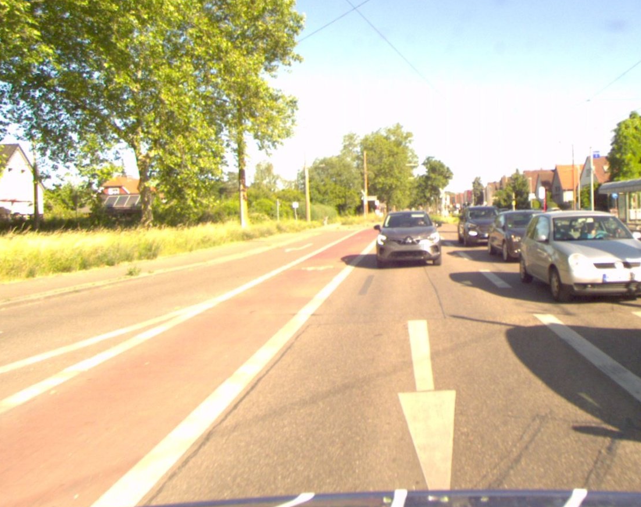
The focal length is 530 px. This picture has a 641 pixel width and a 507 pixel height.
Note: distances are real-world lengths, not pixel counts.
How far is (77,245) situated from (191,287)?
5.88 m

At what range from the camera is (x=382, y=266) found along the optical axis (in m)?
14.6

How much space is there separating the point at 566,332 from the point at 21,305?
10.7 m

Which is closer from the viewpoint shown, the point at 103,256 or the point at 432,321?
the point at 432,321

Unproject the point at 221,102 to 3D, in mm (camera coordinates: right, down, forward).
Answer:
(-4540, -7312, 26319)

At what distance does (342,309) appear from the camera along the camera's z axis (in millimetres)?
9378

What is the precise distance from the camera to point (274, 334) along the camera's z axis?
7.86 metres

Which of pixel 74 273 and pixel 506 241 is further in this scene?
pixel 74 273

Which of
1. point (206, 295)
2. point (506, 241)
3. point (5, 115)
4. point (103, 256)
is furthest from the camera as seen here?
point (5, 115)

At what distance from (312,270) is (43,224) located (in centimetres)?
3422

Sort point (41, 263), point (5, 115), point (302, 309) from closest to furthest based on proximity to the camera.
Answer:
point (302, 309) < point (41, 263) < point (5, 115)

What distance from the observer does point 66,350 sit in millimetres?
7927

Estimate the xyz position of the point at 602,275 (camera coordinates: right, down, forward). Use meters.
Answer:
(4.18, 0.32, 7.30)

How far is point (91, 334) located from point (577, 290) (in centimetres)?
749

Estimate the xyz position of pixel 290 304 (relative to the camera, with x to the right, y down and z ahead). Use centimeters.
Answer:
(-48, 95, 1032)

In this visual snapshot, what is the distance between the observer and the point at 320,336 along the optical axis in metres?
7.56

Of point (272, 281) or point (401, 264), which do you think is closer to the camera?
point (272, 281)

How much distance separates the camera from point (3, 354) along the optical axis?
800 cm

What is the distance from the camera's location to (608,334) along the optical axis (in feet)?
21.6

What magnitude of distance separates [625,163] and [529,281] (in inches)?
2049

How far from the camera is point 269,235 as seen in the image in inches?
1328

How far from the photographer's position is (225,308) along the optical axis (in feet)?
34.2

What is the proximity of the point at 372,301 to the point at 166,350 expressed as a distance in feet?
12.9
